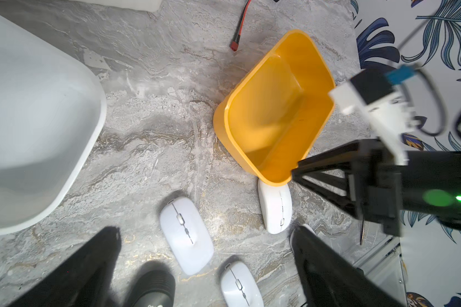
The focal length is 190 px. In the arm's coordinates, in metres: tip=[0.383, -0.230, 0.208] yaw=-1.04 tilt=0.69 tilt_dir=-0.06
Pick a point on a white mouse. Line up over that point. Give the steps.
White mouse: pixel (183, 226)
Spot straight below the gripper: (150, 182)
Offset right in the picture ≈ 0.043 m
Offset up in the picture ≈ -0.057 m
Picture right, in the arm's axes = (cos(yaw), sin(yaw)) = (cos(-1.04), sin(-1.04)) = (0.506, -0.862)
Picture up, in the arm's axes = (-sin(yaw), cos(yaw)) = (0.862, 0.506)
Move = offset right · picture right + offset up · picture up = 0.043 · (0.506, -0.862) + (-0.057) · (0.862, 0.506) = (-0.027, -0.066) m
Goal = tip + move = (0.383, -0.230) + (-0.027, -0.066) = (0.356, -0.296) m
Length of the move = √((-0.027)² + (-0.066)²) = 0.071 m
Lined up already (within 0.02 m)? 0.071 ≥ 0.02, so no
